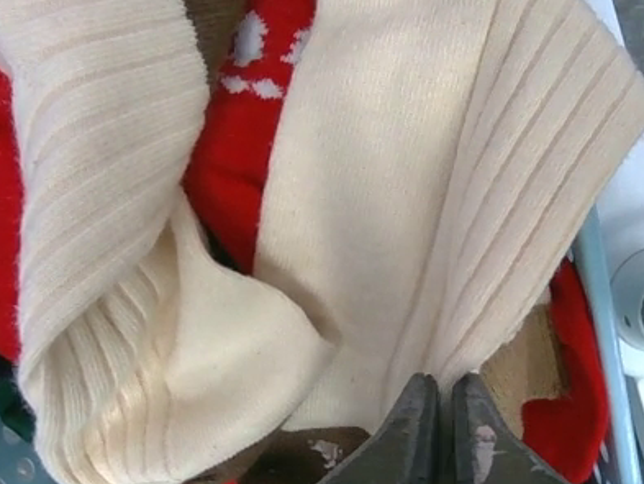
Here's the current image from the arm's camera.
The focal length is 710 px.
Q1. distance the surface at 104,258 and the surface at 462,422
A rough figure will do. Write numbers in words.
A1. Seven centimetres.

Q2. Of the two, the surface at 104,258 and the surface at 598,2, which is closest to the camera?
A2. The surface at 104,258.

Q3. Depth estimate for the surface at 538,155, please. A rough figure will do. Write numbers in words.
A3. Thirteen centimetres.

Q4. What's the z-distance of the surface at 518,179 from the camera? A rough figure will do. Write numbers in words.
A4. Thirteen centimetres.

